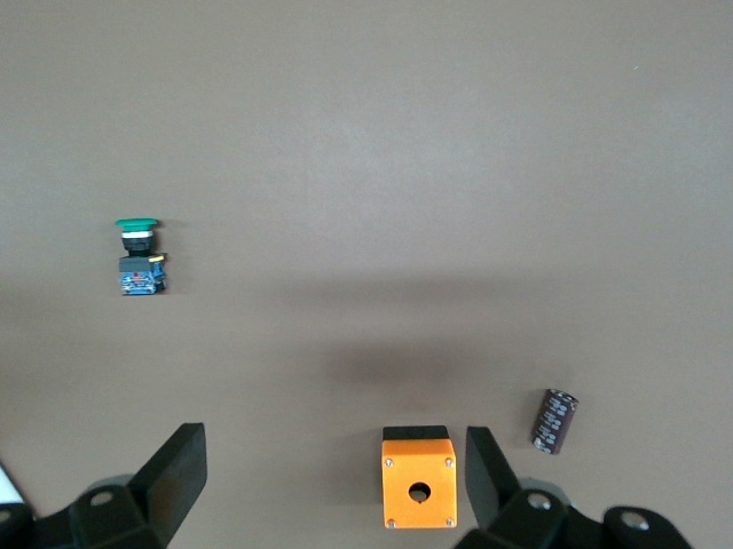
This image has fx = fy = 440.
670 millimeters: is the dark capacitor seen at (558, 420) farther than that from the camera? No
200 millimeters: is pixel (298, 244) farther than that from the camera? Yes
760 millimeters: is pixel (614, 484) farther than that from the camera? No
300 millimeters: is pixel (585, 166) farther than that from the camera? Yes
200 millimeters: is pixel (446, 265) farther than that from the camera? Yes
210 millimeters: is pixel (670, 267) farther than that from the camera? Yes
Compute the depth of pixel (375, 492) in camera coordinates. 503 millimeters
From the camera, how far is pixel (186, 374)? 491 millimeters
